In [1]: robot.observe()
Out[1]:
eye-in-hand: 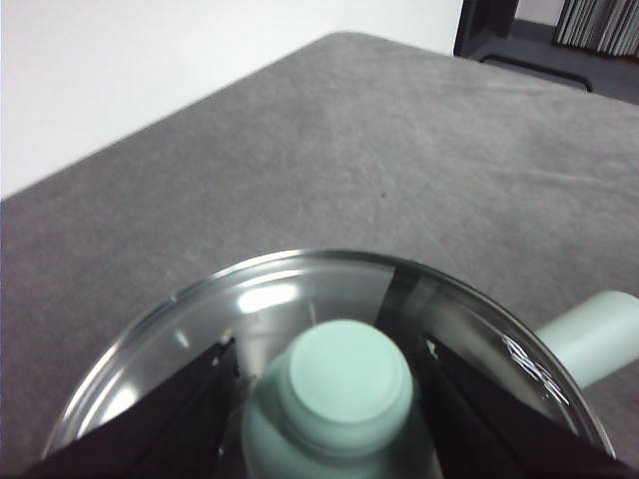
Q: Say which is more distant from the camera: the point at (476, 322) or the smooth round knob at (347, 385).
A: the point at (476, 322)
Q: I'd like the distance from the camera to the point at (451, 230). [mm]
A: about 415 mm
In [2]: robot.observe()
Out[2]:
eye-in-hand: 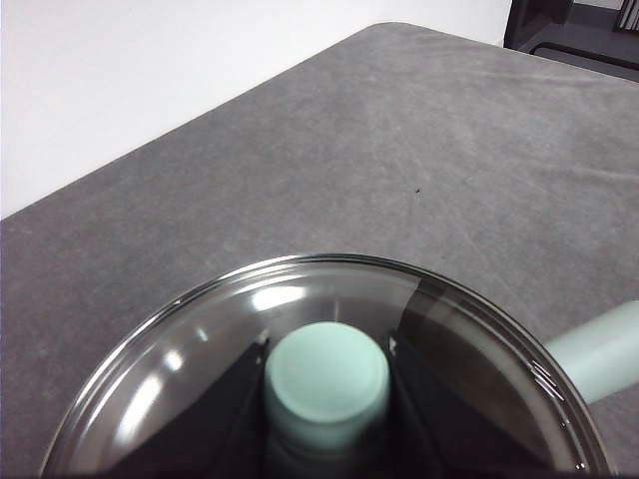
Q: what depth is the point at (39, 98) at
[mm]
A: about 412 mm
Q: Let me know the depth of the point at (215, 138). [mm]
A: about 520 mm
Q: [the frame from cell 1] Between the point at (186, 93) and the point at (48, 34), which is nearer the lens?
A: the point at (48, 34)
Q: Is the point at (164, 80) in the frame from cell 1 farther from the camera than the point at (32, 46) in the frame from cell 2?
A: yes
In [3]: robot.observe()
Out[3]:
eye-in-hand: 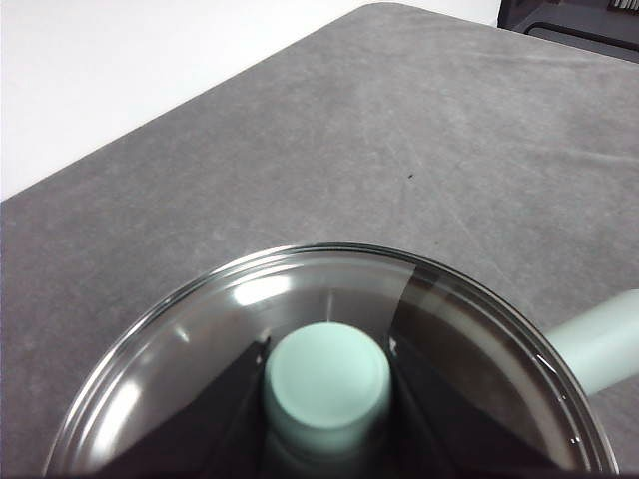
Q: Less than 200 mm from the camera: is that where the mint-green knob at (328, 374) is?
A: yes
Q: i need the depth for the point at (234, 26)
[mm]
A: about 553 mm
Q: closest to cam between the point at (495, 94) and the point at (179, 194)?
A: the point at (179, 194)
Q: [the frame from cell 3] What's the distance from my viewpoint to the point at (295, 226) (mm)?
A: about 397 mm
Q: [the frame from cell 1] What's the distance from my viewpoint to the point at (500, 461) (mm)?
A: about 74 mm
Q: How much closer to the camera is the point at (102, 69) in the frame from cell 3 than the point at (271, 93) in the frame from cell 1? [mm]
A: 148 mm
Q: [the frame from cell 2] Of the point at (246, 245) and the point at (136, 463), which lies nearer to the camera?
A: the point at (136, 463)
